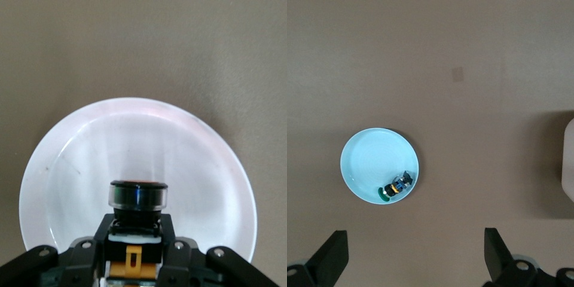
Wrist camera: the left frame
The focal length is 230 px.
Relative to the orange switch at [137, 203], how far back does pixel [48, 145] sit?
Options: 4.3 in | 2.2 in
2.2 in
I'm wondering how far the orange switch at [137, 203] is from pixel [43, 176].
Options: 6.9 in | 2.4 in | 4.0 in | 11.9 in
4.0 in
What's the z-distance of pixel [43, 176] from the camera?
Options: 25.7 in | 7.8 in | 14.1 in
7.8 in
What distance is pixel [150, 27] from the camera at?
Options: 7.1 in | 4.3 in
7.1 in
